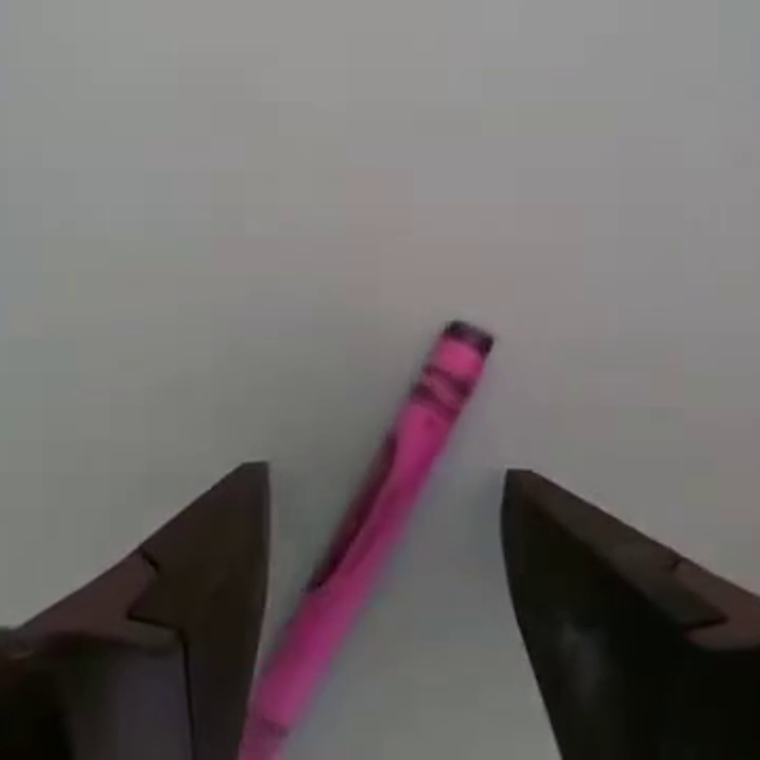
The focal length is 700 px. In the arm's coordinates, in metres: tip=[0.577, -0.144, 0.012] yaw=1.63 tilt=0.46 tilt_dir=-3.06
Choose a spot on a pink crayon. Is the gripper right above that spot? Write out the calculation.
Pink crayon: pixel (391, 486)
Where the gripper would land: (389, 504)
Offset right in the picture ≈ 0.000 m
Offset up in the picture ≈ 0.003 m
Picture right, in the arm's axes = (cos(yaw), sin(yaw)) = (cos(1.63), sin(1.63)) = (-0.059, 0.998)
Picture up, in the arm's axes = (-sin(yaw), cos(yaw)) = (-0.998, -0.059)
Move = offset right × picture right + offset up × picture up = 0.000 × (-0.059, 0.998) + 0.003 × (-0.998, -0.059) = (-0.003, 0.000) m
Goal = tip + move = (0.577, -0.144) + (-0.003, 0.000) = (0.574, -0.144) m
Length of the move = √((-0.003)² + 0.000²) = 0.003 m
Lined up (within 0.02 m)? 0.003 < 0.02, so yes
